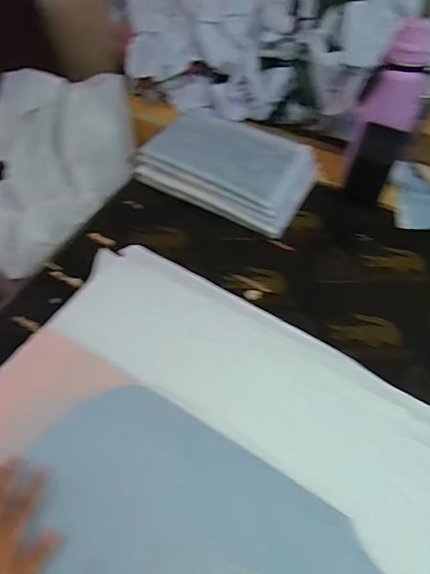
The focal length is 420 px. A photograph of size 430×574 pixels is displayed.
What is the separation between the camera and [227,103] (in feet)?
3.113

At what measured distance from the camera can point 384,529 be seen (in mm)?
508

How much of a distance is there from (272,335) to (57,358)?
1.017 ft

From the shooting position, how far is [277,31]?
2.793ft

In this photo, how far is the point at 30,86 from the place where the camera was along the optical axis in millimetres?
823

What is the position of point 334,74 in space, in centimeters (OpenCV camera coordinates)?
(23.2, -41.1, 81.6)

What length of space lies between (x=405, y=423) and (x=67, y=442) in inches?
17.66

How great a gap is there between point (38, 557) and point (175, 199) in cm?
60.1

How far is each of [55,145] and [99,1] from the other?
39.5 centimetres

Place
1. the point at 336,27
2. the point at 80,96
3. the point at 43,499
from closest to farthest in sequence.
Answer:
the point at 43,499, the point at 336,27, the point at 80,96

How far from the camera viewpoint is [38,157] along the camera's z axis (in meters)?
0.837

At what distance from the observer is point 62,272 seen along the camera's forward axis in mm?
733

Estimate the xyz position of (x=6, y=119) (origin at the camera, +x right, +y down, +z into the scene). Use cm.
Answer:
(-40.6, -32.5, 81.9)

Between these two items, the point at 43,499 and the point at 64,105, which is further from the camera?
the point at 64,105

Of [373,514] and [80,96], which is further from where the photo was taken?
[80,96]

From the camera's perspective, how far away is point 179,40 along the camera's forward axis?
91.1 cm

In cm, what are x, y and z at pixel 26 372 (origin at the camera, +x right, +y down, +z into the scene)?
(-26.1, 11.9, 58.3)

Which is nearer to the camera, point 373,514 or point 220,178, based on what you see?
point 373,514

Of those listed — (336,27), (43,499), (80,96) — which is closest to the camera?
(43,499)

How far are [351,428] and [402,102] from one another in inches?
20.42

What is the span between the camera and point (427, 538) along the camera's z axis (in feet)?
1.659

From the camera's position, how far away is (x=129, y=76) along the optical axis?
3.074 feet

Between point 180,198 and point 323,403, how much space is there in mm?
464
